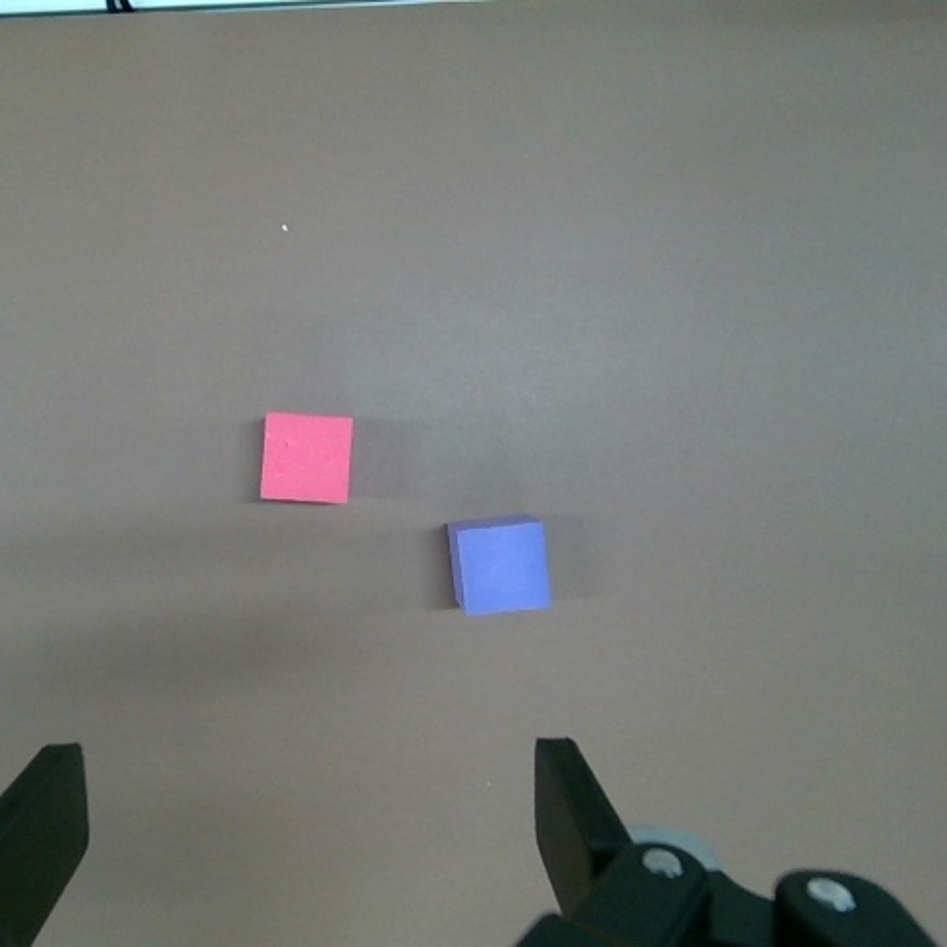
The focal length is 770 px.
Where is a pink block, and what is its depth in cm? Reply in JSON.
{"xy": [306, 444], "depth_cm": 51.9}
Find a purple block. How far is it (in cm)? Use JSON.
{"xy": [500, 553], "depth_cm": 52.3}
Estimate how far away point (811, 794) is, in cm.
59.1
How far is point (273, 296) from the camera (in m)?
0.573
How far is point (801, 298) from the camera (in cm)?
57.5
